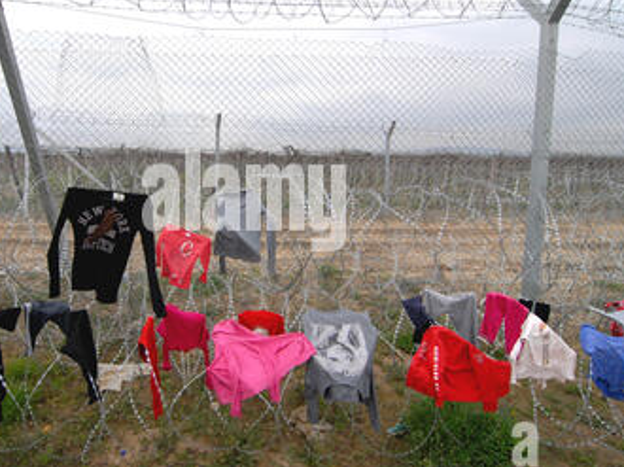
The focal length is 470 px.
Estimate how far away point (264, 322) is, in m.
3.188
